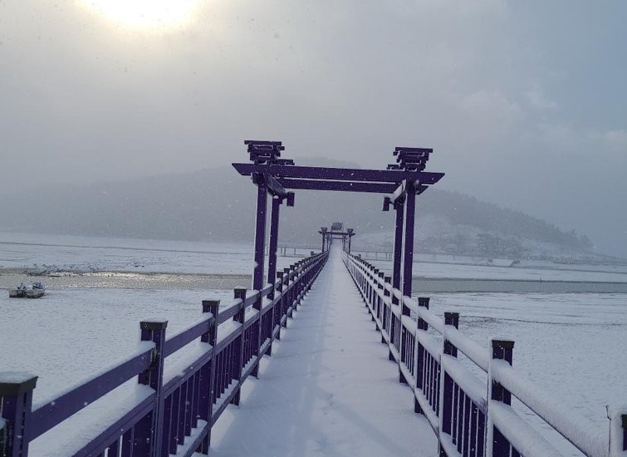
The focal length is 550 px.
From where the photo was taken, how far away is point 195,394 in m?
4.39

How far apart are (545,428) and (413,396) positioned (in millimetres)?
1655

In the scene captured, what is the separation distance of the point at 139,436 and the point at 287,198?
12.5m

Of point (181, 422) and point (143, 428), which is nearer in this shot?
point (143, 428)

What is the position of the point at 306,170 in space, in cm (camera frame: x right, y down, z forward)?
(-13, -116, 1115)

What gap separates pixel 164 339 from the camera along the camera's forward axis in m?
3.45

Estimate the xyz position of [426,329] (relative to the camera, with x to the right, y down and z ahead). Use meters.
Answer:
(1.35, 1.21, 6.50)

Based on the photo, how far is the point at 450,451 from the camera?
4232 millimetres

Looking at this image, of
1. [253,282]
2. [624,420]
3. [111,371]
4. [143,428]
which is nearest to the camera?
[624,420]

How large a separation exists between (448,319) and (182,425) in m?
2.32

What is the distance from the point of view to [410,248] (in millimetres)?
10765

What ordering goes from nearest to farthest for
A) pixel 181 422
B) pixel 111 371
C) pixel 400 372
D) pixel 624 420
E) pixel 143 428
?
pixel 624 420 → pixel 111 371 → pixel 143 428 → pixel 181 422 → pixel 400 372

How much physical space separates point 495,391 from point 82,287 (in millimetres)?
25999

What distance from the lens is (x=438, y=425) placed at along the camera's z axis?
4.74 meters

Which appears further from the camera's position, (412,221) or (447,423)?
(412,221)

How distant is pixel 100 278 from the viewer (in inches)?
1284

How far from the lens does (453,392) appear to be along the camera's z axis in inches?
177

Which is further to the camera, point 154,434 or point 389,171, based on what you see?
point 389,171

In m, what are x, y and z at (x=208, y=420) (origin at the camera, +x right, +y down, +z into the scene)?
(-0.88, 1.62, 4.64)

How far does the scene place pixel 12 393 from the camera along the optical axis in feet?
6.02

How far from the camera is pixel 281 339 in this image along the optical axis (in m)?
11.1

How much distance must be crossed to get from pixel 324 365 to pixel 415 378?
2763 mm

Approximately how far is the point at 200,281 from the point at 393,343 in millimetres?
26279
